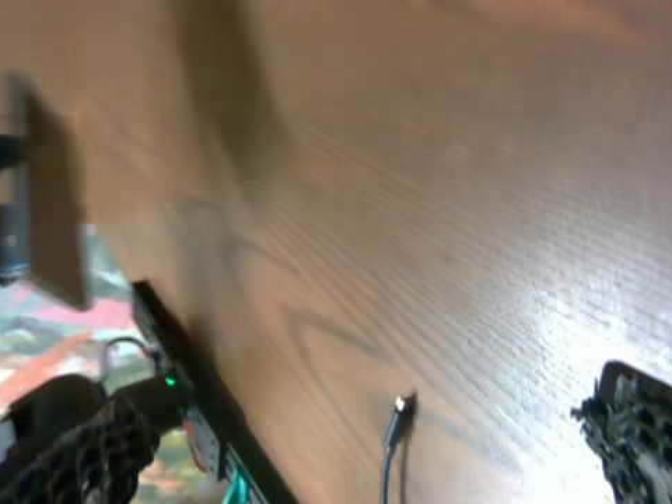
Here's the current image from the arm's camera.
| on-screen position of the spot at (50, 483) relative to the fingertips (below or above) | below |
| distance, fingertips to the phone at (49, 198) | 13.7 in |
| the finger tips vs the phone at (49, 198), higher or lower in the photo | lower |
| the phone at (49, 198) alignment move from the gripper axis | 9.1 in left / 1.4 in down |
